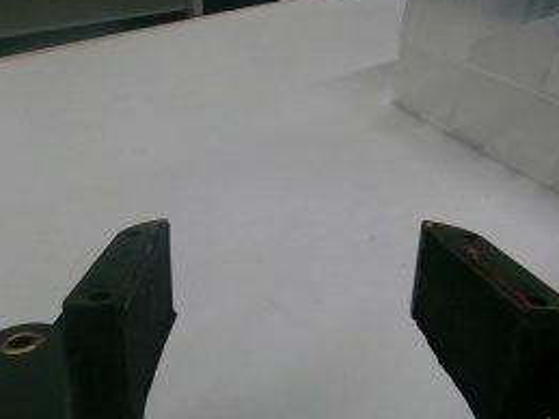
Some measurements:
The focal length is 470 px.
farther from camera: pixel (50, 24) than pixel (210, 245)?
Yes.
farther from camera: pixel (292, 212) than pixel (134, 16)?
No.
farther from camera: pixel (534, 294) than pixel (467, 223)?
No.
Please tell me the depth of pixel (193, 22) as seen from the camera. Measure in centimeters.
About 47.8cm.
what is distance between pixel (50, 24) and pixel (467, 223)
Measure in centimeters.
About 163.1cm.
